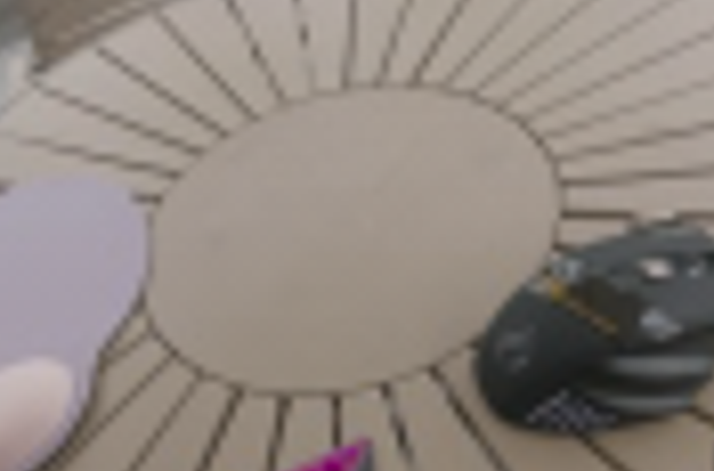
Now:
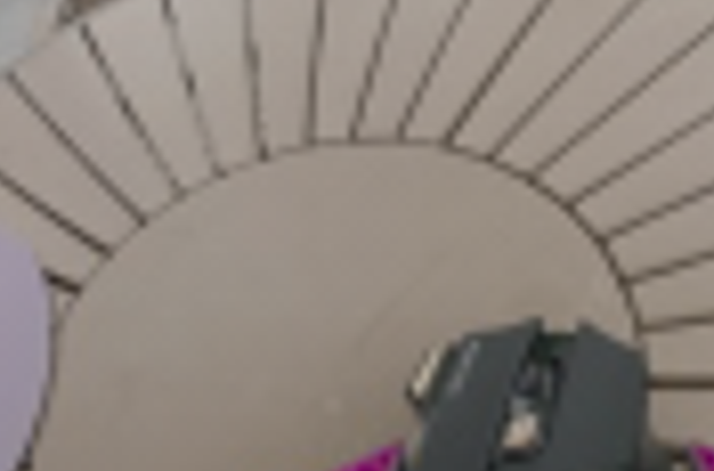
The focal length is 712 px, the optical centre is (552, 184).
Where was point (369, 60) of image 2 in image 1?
[348, 43]
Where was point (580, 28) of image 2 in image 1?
[495, 11]
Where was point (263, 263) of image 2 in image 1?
[304, 159]
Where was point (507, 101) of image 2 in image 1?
[452, 56]
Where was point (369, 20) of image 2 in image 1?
[341, 19]
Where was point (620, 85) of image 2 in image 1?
[528, 40]
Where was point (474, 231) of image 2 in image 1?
[445, 125]
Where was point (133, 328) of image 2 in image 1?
[212, 210]
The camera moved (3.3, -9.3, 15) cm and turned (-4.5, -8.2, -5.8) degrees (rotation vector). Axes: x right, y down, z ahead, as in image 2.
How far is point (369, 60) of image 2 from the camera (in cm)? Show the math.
In image 1: (348, 43)
Lens distortion: too large to triangulate
Estimated depth ≈ 38.1 cm
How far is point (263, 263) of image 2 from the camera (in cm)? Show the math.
In image 1: (304, 159)
Lens distortion: too large to triangulate
Estimated depth ≈ 27.8 cm
